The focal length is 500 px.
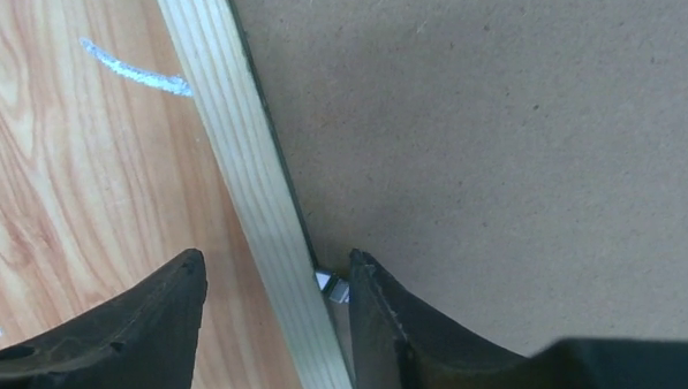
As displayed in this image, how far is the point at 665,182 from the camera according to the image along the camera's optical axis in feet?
0.543

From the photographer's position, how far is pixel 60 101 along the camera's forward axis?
129 millimetres

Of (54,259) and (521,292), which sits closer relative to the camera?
(54,259)

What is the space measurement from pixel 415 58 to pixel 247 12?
45 millimetres

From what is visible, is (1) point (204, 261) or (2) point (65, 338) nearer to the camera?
(2) point (65, 338)

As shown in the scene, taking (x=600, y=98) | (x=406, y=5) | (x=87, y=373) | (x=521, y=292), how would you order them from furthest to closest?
(x=521, y=292) > (x=600, y=98) > (x=406, y=5) > (x=87, y=373)

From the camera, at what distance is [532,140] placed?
15.0 cm

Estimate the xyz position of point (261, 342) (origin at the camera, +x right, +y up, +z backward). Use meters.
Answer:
(-0.029, -0.052, -0.171)

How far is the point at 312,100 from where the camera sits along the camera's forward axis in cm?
13.4

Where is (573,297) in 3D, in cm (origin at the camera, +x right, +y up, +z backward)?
(7.8, -3.5, -17.8)

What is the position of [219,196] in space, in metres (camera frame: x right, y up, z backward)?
(-0.038, -0.001, -0.148)

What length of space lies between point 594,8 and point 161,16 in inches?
4.47

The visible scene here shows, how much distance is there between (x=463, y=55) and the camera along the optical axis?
0.135 m

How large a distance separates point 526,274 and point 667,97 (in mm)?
66

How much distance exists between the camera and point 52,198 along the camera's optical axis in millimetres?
138

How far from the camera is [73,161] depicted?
13.5cm

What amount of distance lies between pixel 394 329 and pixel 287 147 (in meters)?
0.068

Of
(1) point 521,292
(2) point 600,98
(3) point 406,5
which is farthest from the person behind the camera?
(1) point 521,292

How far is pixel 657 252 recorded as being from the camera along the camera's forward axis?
176 mm

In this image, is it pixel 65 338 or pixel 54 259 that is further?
pixel 54 259

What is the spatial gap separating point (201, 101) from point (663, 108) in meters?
0.132

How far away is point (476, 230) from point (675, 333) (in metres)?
0.094

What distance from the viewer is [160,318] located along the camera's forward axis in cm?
9.5
